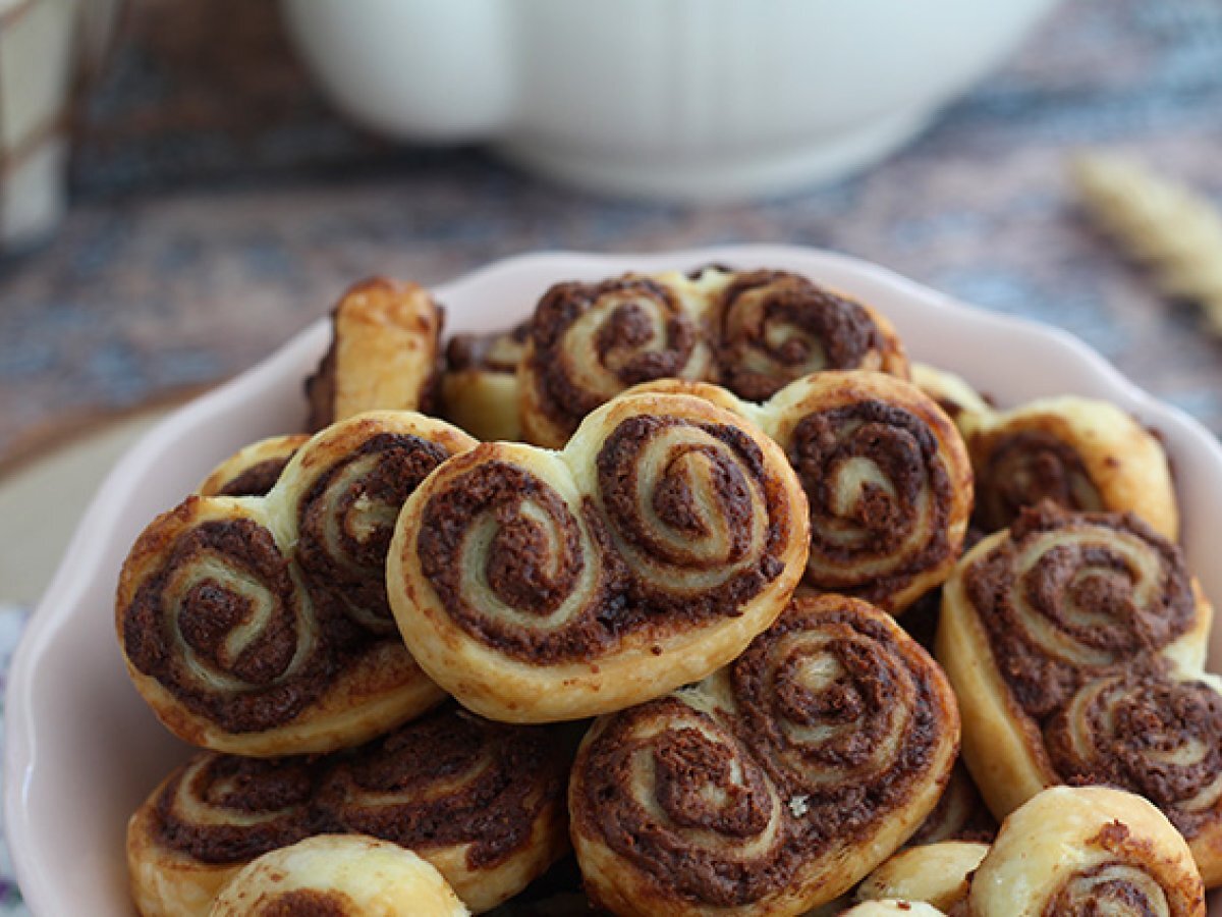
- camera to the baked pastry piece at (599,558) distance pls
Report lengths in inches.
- ~13.2 inches
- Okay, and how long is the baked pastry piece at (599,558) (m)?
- ~0.058 metres
